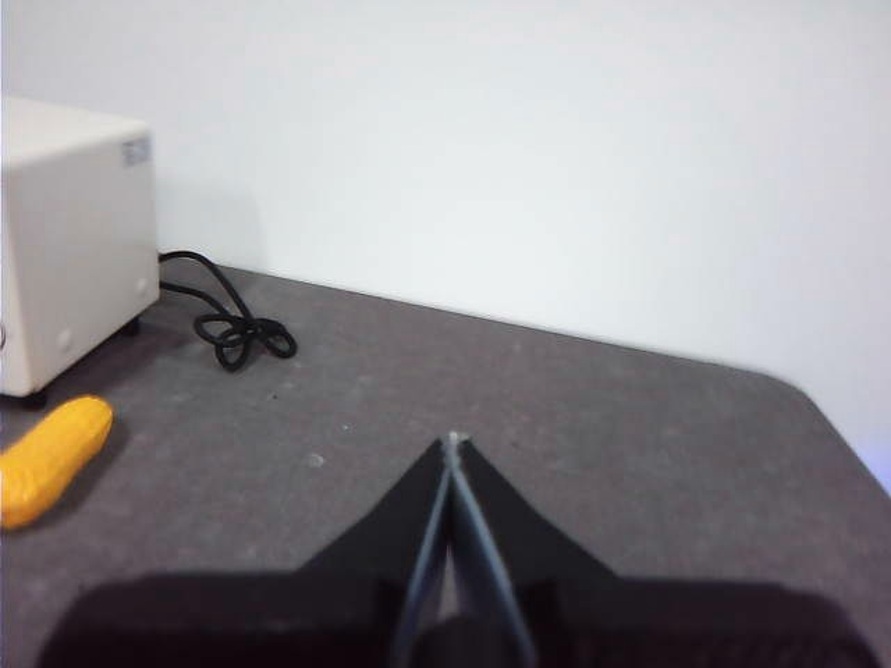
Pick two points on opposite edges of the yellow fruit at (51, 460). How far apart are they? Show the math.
Real size ≈ 4.7 cm
Edges: (28, 431), (70, 484)
Size in pixels = √((70 − 28)² + (484 − 431)²) = 68 px
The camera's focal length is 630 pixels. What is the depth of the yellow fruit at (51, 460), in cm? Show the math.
Depth = focal length × real size ÷ size in pixels = 630 × 4.7 ÷ 68 = 43.5 cm
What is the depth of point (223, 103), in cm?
73.9
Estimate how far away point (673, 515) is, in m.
0.518
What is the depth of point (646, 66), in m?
0.677
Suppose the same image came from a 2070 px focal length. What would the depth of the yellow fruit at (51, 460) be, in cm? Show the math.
Depth = focal length × real size ÷ size in pixels = 2070 × 4.7 ÷ 68 = 143.1 cm
